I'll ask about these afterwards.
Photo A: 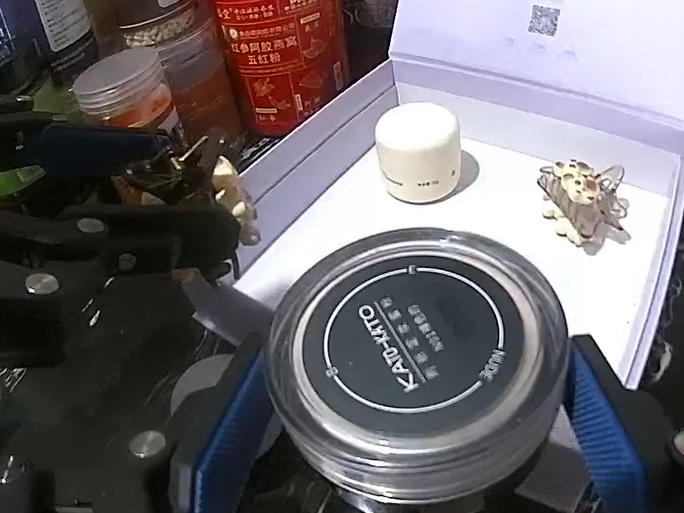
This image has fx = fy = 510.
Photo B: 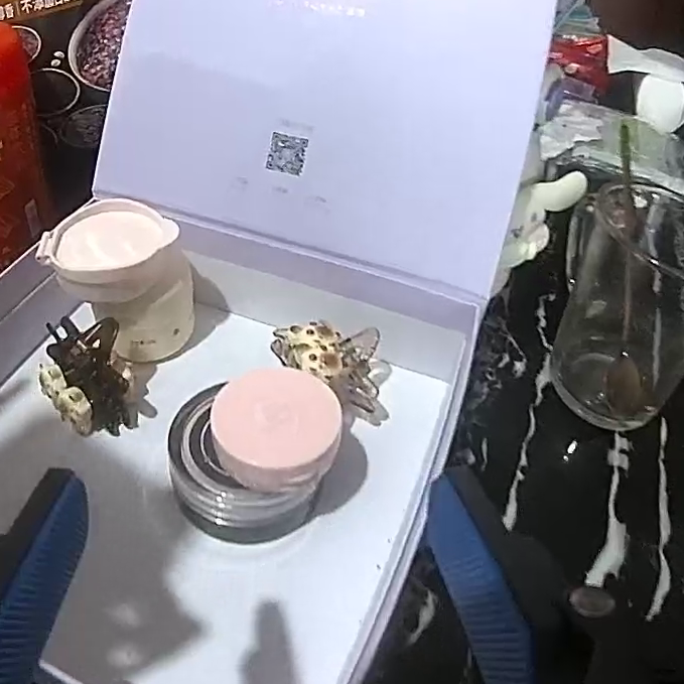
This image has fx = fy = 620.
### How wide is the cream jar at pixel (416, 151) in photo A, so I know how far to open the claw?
53 mm

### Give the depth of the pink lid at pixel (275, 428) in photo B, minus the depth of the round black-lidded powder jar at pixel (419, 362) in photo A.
128 mm

